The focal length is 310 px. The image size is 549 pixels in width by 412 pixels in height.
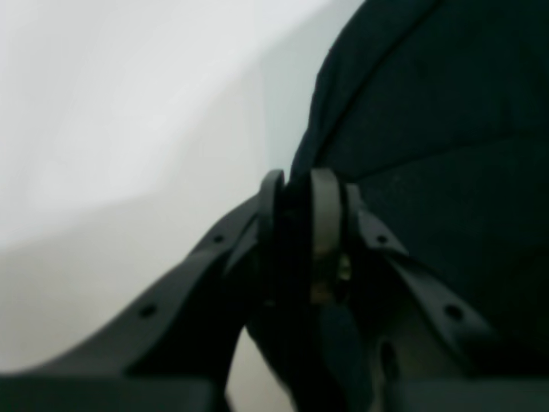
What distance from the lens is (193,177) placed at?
0.20 m

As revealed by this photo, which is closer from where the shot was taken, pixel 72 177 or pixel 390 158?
pixel 390 158

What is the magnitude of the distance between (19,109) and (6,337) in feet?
0.56

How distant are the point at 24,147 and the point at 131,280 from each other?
11.6 centimetres

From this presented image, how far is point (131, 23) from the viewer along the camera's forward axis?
0.20 meters

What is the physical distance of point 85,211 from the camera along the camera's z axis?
0.22 meters

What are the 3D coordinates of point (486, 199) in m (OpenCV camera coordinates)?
(0.113, -0.004, 0.154)

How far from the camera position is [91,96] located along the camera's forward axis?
0.690 ft

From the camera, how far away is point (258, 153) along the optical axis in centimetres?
18.8

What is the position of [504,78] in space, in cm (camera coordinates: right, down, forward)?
(12.0, -6.7, 15.0)

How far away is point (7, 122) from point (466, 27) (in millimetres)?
293

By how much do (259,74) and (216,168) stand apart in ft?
0.20

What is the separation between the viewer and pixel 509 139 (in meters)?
0.15

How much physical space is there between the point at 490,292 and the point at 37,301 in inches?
11.81

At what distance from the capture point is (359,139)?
0.16 metres

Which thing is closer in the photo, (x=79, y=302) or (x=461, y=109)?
(x=461, y=109)

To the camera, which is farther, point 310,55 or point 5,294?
point 5,294

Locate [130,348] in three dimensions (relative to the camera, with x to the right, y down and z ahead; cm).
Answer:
(-2.3, 2.3, 5.3)

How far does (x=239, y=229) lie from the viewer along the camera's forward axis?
3.69 inches

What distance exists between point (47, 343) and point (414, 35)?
31.8 centimetres

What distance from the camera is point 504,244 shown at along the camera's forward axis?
6.02 inches
